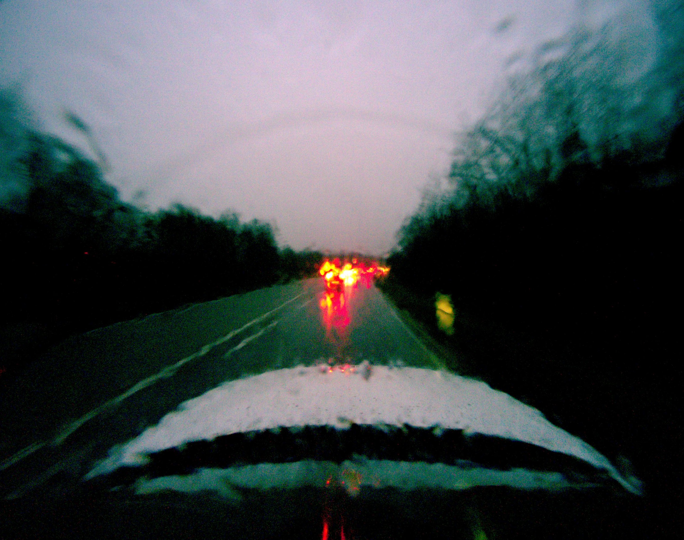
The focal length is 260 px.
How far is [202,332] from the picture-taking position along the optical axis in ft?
21.1

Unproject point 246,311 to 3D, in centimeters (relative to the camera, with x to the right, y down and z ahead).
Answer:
(-379, 160, 963)

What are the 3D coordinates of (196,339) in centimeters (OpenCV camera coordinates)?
(-337, 157, 576)

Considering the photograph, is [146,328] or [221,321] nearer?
[146,328]

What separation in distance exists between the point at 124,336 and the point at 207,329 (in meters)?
1.69

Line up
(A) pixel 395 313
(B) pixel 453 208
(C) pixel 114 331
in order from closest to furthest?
1. (C) pixel 114 331
2. (A) pixel 395 313
3. (B) pixel 453 208

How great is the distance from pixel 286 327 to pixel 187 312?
497 cm

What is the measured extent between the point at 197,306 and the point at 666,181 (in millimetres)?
22844

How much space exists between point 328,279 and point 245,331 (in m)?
14.3

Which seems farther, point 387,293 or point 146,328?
point 387,293

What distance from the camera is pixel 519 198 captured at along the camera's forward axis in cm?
1089

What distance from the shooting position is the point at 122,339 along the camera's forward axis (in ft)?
18.9

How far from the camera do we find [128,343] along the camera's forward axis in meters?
5.39

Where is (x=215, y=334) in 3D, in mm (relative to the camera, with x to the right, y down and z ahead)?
(-3192, 1593, 6215)

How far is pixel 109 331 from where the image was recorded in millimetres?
6522

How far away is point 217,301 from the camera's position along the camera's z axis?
12832 millimetres

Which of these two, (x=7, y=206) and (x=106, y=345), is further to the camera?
(x=7, y=206)

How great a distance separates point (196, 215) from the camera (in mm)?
22555

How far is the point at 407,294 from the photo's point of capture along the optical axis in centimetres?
1572

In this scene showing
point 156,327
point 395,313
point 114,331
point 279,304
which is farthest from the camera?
point 279,304

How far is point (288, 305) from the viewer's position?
11.1m

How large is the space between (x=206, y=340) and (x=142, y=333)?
2007 millimetres

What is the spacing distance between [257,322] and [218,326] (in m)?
1.18
